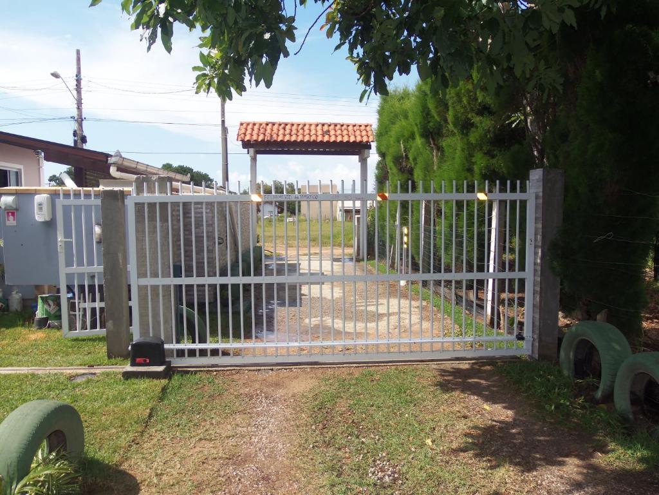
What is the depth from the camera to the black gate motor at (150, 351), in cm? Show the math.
Edges: (129, 352), (165, 352)
True size across the view ~ 35.1 cm
Size in the image = 165 - 129 = 36 px
Focal length ~ 500 px
Distance from the camera = focal length * true size / size in the image = 500 * 35.1 / 36 = 487.5 cm
